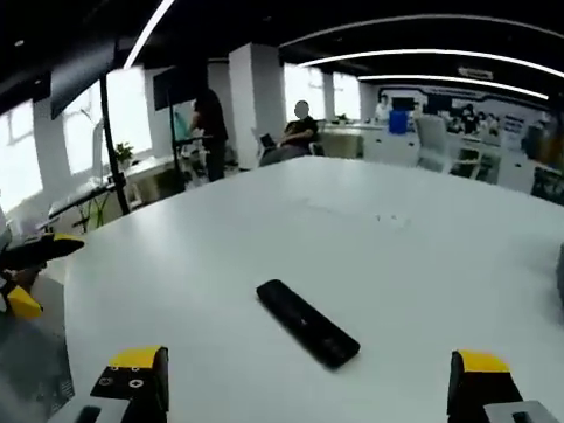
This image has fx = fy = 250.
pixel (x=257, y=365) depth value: 8 inches
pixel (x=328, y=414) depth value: 6 inches
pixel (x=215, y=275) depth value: 14 inches
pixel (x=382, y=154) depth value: 97 inches
